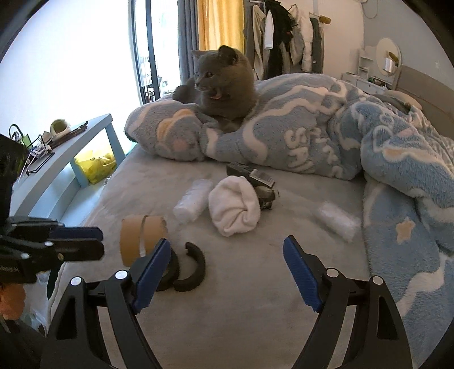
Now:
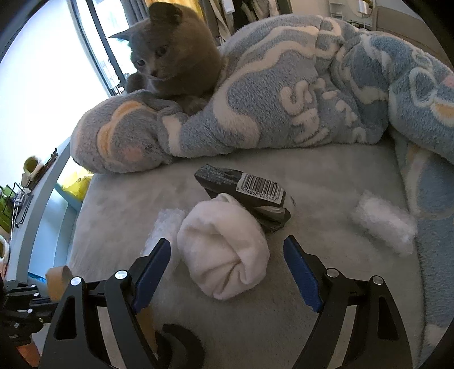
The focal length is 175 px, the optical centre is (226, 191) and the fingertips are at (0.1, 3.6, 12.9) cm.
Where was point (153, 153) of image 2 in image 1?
[193, 150]
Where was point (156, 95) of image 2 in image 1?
[203, 110]
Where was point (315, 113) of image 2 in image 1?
[306, 150]
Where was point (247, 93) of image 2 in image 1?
[265, 128]
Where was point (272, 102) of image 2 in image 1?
[279, 138]
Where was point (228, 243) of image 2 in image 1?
[242, 197]
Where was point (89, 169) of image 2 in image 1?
[139, 145]
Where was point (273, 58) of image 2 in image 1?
[287, 109]
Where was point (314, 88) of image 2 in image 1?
[310, 134]
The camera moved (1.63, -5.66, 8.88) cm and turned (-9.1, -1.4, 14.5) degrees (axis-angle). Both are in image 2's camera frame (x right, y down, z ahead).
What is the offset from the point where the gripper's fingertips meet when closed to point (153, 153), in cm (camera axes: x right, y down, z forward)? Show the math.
In image 1: (193, 150)
Lens distortion: too large to triangulate
Estimated depth ≈ 19.7 cm
Right of the camera ≈ -9.0 cm
Down from the camera ≈ -4.6 cm
From the fingertips = (right, down, depth) − fingertips = (-9.0, -4.6, 19.7) − (0.1, 3.6, 12.9) = (-9.1, -8.2, 6.8) cm
If I closed now, would that point be between the fingertips? no
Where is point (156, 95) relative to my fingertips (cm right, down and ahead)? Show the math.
In image 1: (203, 110)
Lens distortion: too large to triangulate
Estimated depth ≈ 20.3 cm
Right of the camera ≈ -9.9 cm
Down from the camera ≈ -13.5 cm
From the fingertips = (right, down, depth) − fingertips = (-9.9, -13.5, 20.3) − (0.1, 3.6, 12.9) = (-10.0, -17.1, 7.4) cm
If I closed now, would that point be between the fingertips? no
